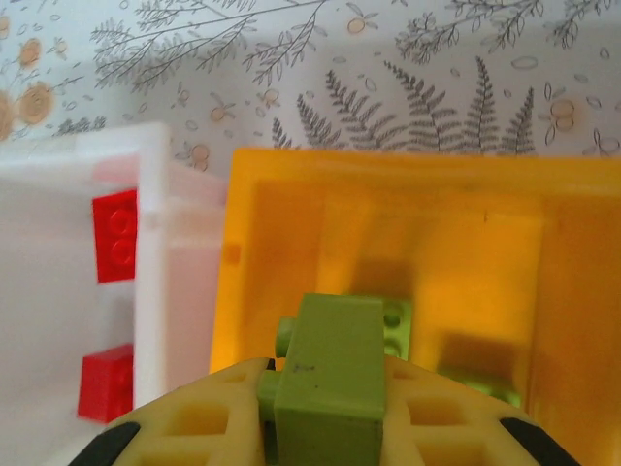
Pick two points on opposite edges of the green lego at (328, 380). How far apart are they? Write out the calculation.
Actual span ~ 1.9 cm
Endpoints: (279, 380), (384, 380)
Span in pixels = 384 - 279 = 105 px
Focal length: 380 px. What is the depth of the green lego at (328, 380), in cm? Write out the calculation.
Distance = focal length * actual span / span in pixels = 380 * 1.9 / 105 = 6.9 cm
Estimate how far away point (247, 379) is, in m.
0.079
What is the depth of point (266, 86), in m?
0.208
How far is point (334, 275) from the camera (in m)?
0.187
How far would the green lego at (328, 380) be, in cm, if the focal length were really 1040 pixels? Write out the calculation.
Distance = focal length * actual span / span in pixels = 1040 * 1.9 / 105 = 18.8 cm
